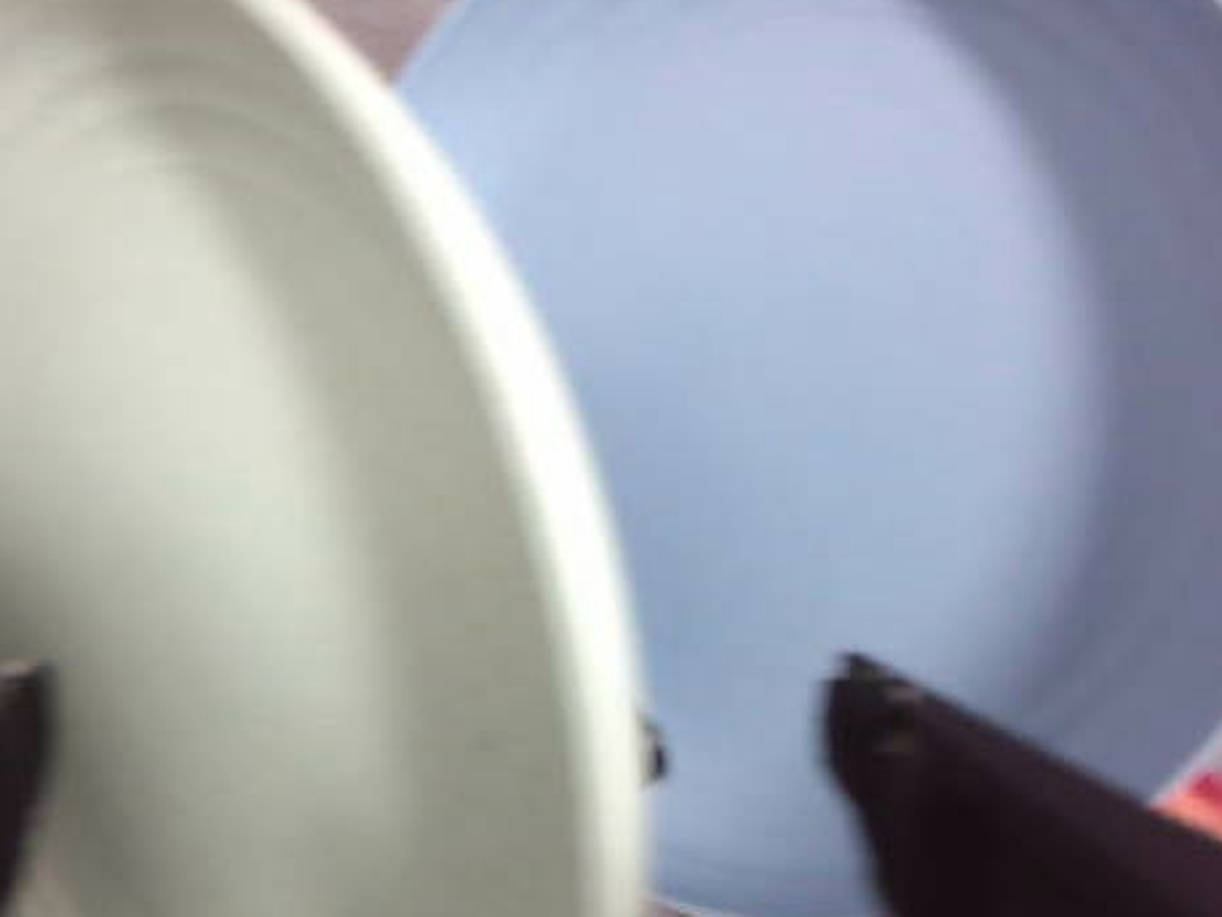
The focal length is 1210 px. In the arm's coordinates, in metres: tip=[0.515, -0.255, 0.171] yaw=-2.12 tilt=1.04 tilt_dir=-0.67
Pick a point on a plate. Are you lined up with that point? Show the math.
Plate: at (865, 145)
Spot straight below the gripper: (423, 743)
Gap right in the picture ≈ 0.085 m
Gap up in the picture ≈ 0.128 m
Picture right, in the arm's axes = (cos(yaw), sin(yaw)) = (cos(-2.12), sin(-2.12)) = (-0.522, -0.853)
Picture up, in the arm's axes = (-sin(yaw), cos(yaw)) = (0.853, -0.522)
Move = gap right * picture right + gap up * picture up = 0.085 * (-0.522, -0.853) + 0.128 * (0.853, -0.522) = (0.065, -0.139) m
Target = tip + move = (0.515, -0.255) + (0.065, -0.139) = (0.580, -0.394) m
Length of the move = sqrt(0.065^2 + (-0.139)^2) = 0.153 m
Lined up (within 0.02 m)? 0.153 >= 0.02, so no
